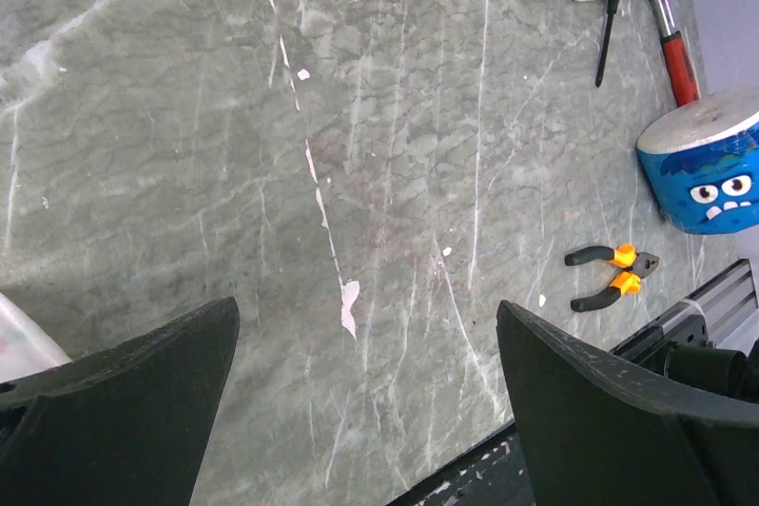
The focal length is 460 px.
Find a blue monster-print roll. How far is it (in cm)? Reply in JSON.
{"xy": [715, 150], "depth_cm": 39.7}
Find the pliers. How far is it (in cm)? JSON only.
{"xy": [637, 264], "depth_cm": 43.0}
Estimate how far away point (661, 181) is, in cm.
44.9
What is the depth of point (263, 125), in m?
0.241
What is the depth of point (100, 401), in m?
0.077
